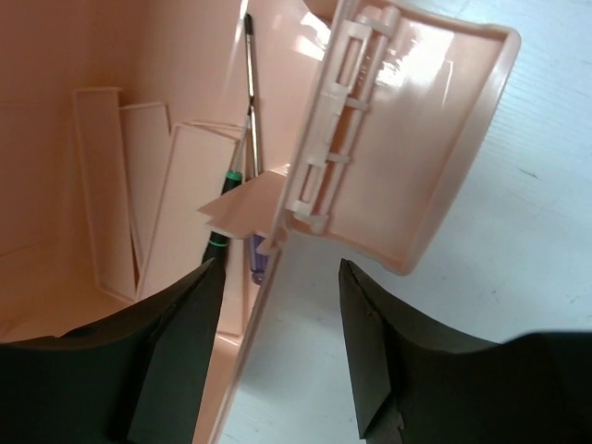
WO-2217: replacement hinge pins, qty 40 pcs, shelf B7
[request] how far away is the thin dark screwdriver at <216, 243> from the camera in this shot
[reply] ~25.4cm.
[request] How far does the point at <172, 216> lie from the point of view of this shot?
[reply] ~26.2cm.
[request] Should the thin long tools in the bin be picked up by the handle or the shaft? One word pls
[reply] Handle
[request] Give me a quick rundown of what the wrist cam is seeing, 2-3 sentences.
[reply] The camera is looking down at a pinkish-beige plastic bin with its hinged flap folded out over a pale work surface. Inside are a couple of thin screwdriver-like tools with dark green and purple handles, plus some flat panels in the same color as the bin. Two black gripper fingers show at the bottom of the frame.
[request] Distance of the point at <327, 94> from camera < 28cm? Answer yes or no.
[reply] Yes.
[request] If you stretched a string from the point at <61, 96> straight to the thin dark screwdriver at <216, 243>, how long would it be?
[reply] ~15.7cm.
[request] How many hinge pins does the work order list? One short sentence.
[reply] The work order lists 40 pcs of hinge pins.
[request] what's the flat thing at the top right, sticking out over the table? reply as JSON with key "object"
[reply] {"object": "hinged plastic flap of the bin"}
